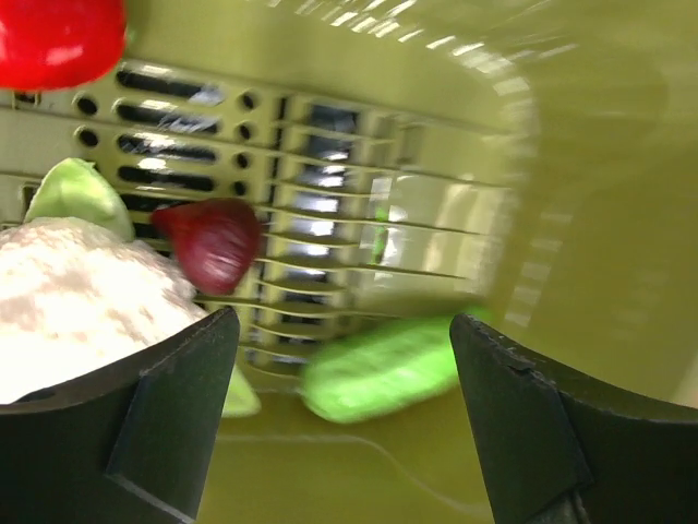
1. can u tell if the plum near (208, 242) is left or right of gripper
left
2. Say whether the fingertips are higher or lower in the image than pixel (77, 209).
lower
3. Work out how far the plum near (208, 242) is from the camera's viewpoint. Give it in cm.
20.9
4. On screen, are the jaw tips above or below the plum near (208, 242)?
below
